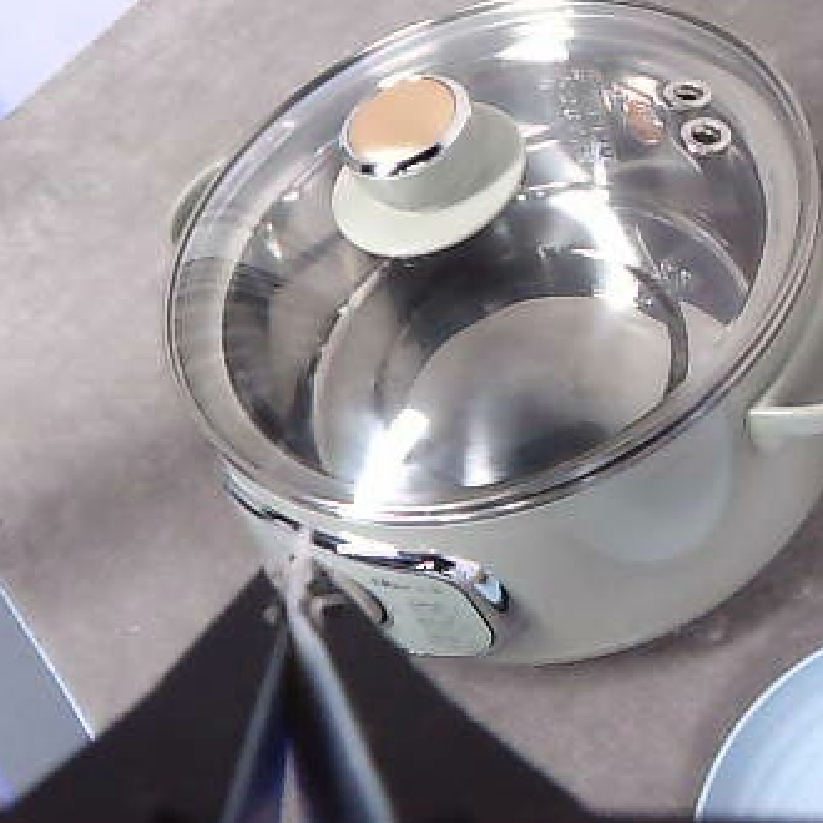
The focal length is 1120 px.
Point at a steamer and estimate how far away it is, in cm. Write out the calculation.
Position in the image: (649, 502)
Edges: (251, 530), (808, 134)
Span in pixels = √((808 - 251)² + (530 - 134)²) = 683 px
Actual span ≈ 23.4 cm
Depth = focal length × actual span / span in pixels = 1120 × 23.4 / 683 = 38.4 cm
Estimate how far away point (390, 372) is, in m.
0.51
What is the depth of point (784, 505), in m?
0.39
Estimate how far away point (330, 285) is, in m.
0.50
